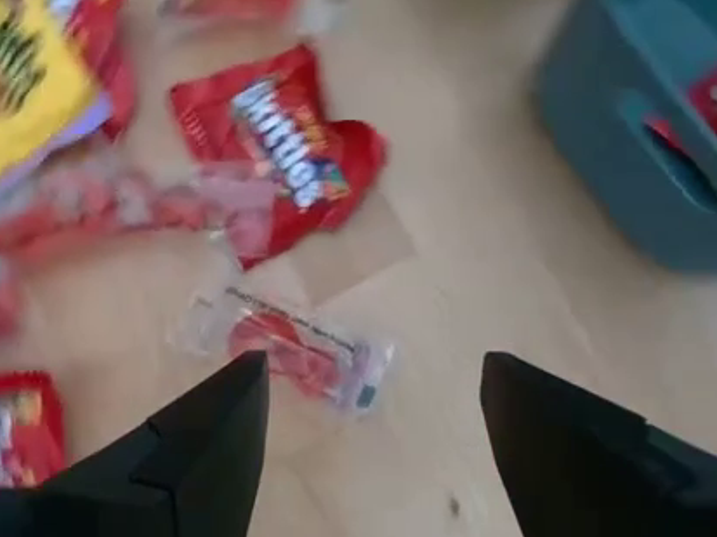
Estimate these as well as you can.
> A puck slides from the teal bin @ 670,7 horizontally toward the right border of the image. Will it go over the image's central vertical line?
no
> To centre the red packet @ 249,110 in the photo, should the camera be panned left or right?
left
